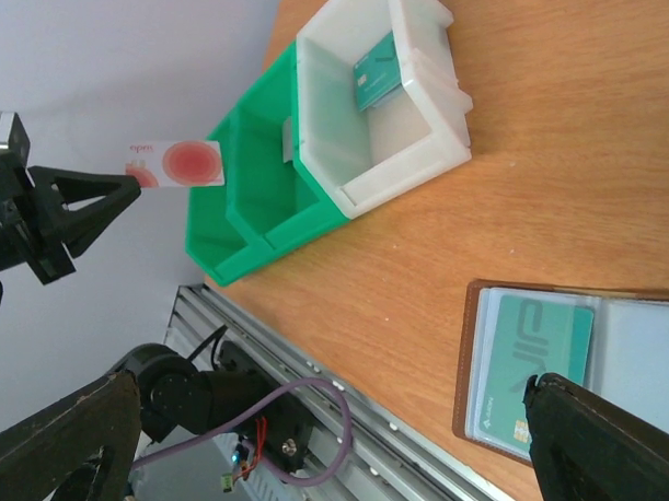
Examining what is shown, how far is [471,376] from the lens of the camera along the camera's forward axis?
0.277 meters

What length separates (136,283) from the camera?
26.54 inches

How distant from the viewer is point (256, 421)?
0.435 m

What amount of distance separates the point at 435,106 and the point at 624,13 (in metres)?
0.121

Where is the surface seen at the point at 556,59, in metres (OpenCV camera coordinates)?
(0.147, -0.126, 0.282)

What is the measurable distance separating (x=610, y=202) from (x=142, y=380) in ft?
1.228

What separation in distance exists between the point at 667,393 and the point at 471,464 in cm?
12.7

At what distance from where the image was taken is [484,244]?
0.979ft

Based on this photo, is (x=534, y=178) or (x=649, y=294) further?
(x=534, y=178)

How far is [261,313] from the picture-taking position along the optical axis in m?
0.509

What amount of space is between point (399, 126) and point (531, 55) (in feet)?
0.392

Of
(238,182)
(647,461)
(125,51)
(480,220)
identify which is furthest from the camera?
(125,51)

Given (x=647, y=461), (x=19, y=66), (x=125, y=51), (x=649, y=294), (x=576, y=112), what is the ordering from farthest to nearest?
1. (x=125, y=51)
2. (x=19, y=66)
3. (x=576, y=112)
4. (x=649, y=294)
5. (x=647, y=461)

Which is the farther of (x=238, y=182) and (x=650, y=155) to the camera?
(x=238, y=182)

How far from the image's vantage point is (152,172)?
15.10 inches

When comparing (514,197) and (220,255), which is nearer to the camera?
(514,197)

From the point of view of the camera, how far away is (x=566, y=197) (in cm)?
26.1

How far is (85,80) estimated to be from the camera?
0.570 metres

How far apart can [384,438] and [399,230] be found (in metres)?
0.167

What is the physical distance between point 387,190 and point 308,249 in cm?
14.9

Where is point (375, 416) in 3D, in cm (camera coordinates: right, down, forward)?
(3.3, 13.4, 35.1)

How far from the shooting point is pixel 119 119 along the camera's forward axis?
605mm

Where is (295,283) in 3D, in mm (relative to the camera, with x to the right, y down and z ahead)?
(-43, 36, 467)
